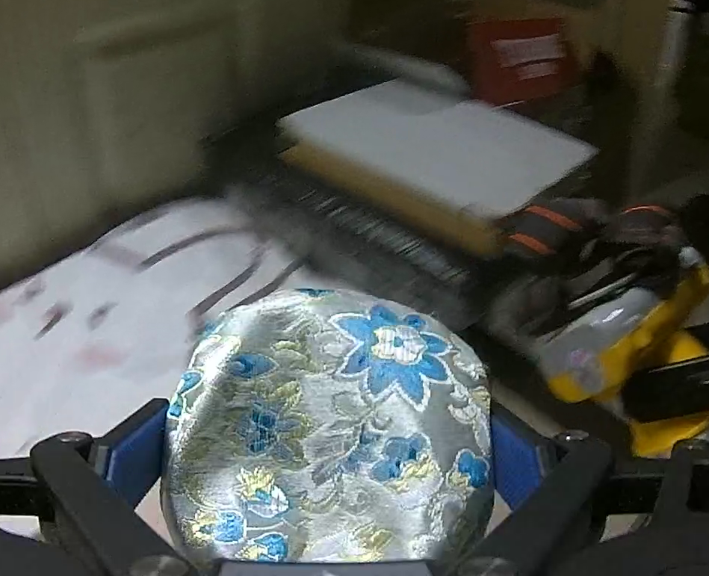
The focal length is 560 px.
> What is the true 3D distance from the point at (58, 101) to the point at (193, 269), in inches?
about 8.5 in
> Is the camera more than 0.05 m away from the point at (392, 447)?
yes
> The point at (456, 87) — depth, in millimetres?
about 564 mm
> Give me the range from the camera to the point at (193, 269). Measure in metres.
about 0.519 m
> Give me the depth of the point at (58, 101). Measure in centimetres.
about 45.5 cm
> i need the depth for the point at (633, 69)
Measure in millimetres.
about 876 mm
